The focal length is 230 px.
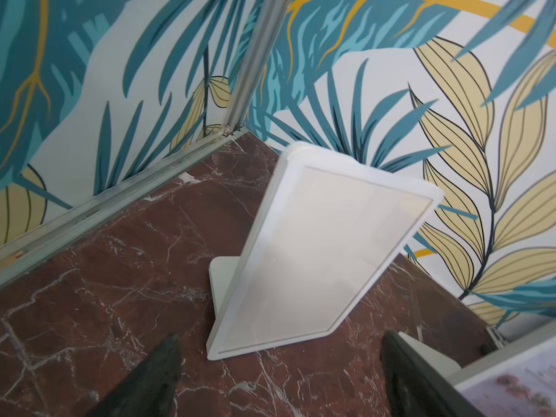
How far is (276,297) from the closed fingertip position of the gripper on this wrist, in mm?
120

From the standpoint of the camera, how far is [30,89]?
190 mm

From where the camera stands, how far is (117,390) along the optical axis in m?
0.07

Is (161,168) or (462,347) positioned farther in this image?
(462,347)

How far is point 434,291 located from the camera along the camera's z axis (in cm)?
49.4

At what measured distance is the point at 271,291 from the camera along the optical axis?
0.20 m

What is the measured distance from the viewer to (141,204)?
301 mm

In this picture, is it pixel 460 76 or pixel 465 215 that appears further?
pixel 465 215

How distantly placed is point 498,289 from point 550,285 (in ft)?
0.27

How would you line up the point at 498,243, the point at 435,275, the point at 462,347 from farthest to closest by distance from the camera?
the point at 435,275, the point at 498,243, the point at 462,347

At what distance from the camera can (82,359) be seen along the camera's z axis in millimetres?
197

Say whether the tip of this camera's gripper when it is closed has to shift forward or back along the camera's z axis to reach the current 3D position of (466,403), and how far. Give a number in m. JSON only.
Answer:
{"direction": "back", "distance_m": 0.035}

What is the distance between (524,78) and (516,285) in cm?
39.9

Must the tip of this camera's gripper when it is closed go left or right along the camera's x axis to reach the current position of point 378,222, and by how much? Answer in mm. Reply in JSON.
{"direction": "right", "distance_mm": 86}

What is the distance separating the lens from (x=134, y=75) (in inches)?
10.45

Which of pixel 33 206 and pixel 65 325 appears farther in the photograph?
pixel 33 206

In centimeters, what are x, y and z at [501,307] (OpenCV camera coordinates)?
(51.9, 21.4, 53.2)

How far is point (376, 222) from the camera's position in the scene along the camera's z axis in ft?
0.66

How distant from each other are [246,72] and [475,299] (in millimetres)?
703

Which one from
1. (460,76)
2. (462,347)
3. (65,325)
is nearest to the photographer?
(65,325)

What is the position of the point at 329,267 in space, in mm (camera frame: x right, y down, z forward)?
(49, 51, 216)

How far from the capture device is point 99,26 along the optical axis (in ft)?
0.67

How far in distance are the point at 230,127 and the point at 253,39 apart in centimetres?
16.9

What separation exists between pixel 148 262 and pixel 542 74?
0.58 meters

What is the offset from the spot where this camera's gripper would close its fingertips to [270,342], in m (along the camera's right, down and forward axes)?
(-0.009, 0.090, 0.167)

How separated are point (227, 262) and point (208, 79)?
0.29 metres

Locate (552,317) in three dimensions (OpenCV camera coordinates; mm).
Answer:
(598, 222, 497)
